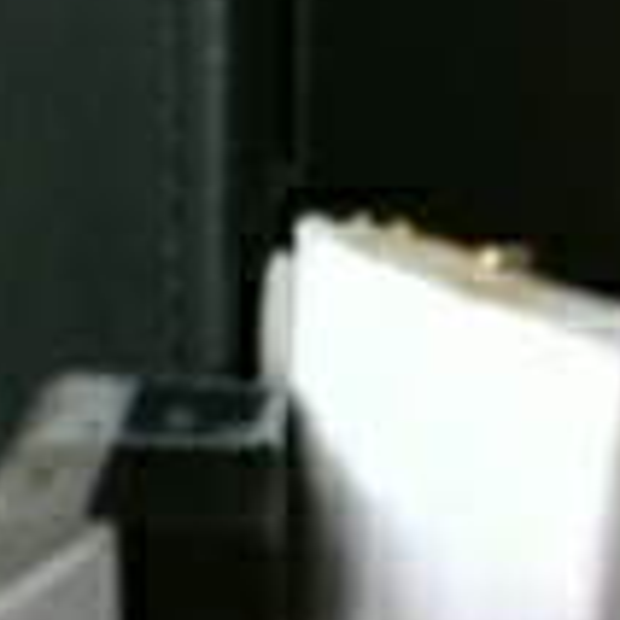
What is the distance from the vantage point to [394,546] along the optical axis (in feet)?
0.15

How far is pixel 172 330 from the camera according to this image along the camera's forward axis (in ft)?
0.22

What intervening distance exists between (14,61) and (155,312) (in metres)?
0.05

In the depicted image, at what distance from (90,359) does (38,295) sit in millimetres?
23

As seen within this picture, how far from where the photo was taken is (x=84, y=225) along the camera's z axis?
8.4 cm

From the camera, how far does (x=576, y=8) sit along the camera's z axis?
0.216 feet

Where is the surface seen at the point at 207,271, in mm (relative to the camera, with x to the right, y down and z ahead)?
(-7, -3, 61)

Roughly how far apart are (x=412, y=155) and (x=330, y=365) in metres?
0.02

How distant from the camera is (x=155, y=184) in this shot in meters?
0.07

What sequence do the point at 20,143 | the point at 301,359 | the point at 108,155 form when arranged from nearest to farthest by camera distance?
1. the point at 301,359
2. the point at 108,155
3. the point at 20,143

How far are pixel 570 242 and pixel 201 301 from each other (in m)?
0.03

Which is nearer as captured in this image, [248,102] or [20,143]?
[248,102]

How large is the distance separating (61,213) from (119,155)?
22 mm

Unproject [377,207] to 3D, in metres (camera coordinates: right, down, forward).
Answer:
(0.005, -0.007, 0.063)

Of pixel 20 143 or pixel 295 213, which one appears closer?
pixel 295 213

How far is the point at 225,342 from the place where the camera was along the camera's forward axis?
62 mm

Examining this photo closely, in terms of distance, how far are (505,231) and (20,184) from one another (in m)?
0.07

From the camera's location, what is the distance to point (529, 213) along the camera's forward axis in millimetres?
69

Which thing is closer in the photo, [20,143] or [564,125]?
[564,125]

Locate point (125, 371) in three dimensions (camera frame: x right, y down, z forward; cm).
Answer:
(-1.6, 0.5, 7.8)

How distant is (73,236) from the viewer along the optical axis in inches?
3.49

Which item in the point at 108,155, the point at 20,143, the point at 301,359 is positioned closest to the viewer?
the point at 301,359

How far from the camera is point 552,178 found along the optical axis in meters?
0.07
